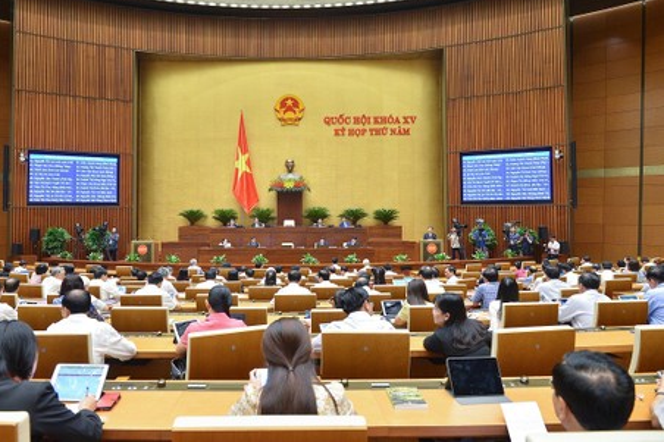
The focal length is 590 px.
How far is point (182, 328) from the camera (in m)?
3.52
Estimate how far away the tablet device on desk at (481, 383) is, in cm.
237.5
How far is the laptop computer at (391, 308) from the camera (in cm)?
479.7
